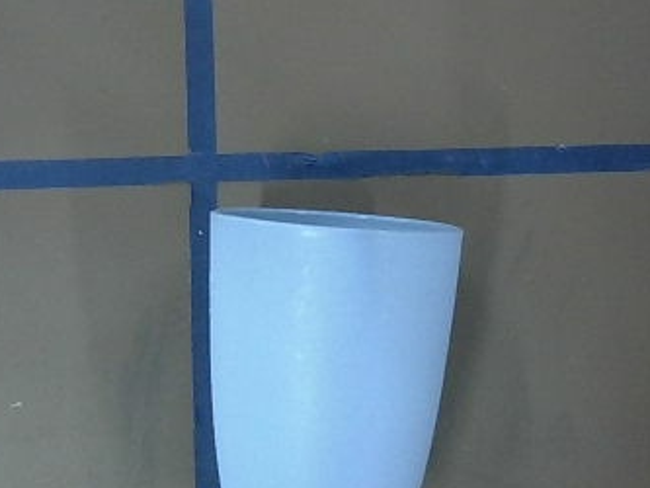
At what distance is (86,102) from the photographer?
1.028 feet

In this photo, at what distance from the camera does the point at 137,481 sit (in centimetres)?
31.6

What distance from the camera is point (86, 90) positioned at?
1.028 feet

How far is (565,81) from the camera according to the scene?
324 mm

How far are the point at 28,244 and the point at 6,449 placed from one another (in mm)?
71

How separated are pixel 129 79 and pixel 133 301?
78mm

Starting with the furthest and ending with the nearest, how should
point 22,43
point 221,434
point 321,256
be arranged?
point 22,43 → point 221,434 → point 321,256

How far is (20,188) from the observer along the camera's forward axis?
0.312m

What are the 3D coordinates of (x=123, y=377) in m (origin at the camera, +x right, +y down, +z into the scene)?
(-0.070, 0.047, 0.315)

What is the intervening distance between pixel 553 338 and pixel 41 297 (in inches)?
7.11

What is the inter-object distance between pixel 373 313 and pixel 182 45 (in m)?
0.126

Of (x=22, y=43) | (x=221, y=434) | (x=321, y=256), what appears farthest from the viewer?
(x=22, y=43)

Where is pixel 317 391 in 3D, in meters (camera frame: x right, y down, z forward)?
(-0.002, 0.041, 0.253)

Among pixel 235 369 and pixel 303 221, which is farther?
pixel 303 221

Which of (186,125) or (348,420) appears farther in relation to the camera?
(186,125)

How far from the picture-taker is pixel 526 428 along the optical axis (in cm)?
32.5

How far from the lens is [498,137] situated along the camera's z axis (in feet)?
1.060

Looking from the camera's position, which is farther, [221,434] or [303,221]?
[303,221]

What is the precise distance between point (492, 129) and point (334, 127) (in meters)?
0.056

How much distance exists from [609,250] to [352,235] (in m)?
0.124

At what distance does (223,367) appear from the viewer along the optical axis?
268 millimetres

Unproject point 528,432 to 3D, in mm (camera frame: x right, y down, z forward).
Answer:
(72, 67, 325)

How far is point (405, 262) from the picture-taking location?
252mm
